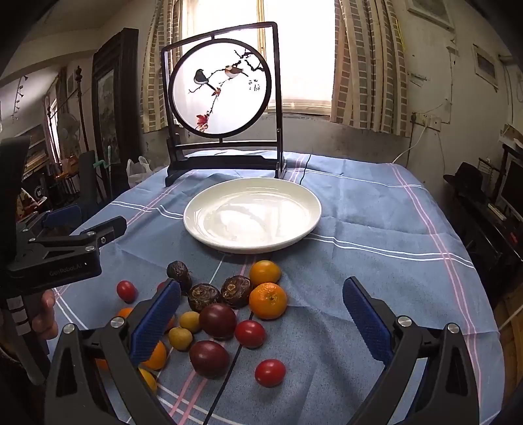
Question: Considering only the small red tomato at (269, 374) and the small orange fruit at (267, 298), is the small orange fruit at (267, 298) in the background or the foreground?
Answer: The background

Question: If a function returns true when its first argument is farther from the camera, does `check(the small orange fruit at (267, 298), the small red tomato at (269, 374))` return true?
Answer: Yes

